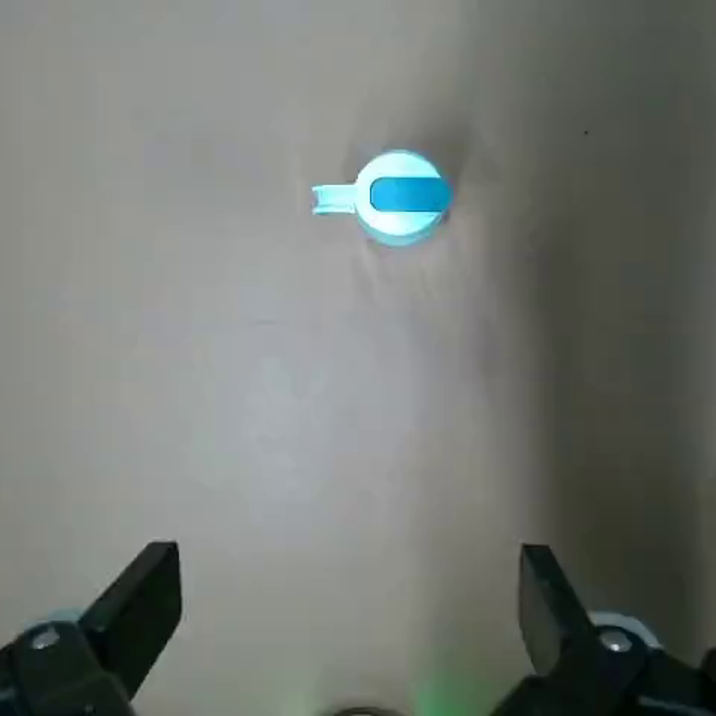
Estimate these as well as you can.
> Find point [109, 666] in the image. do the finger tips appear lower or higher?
higher
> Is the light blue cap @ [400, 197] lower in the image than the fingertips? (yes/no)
no
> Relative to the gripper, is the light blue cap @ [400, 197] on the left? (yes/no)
no
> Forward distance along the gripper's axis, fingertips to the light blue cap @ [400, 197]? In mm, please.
246
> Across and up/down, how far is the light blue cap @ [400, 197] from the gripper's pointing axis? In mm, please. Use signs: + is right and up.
15, 132
